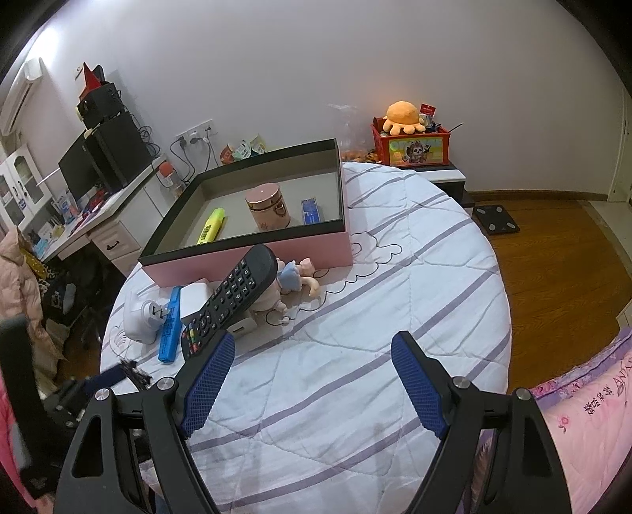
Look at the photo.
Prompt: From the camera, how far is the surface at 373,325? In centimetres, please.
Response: 20.3 centimetres

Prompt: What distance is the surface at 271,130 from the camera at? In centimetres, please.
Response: 106.3 centimetres

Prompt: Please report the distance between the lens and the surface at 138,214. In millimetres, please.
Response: 943 millimetres

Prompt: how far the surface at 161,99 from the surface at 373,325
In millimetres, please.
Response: 1445 millimetres

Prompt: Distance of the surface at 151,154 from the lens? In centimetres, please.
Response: 108.6 centimetres

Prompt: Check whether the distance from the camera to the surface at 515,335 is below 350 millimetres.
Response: nope

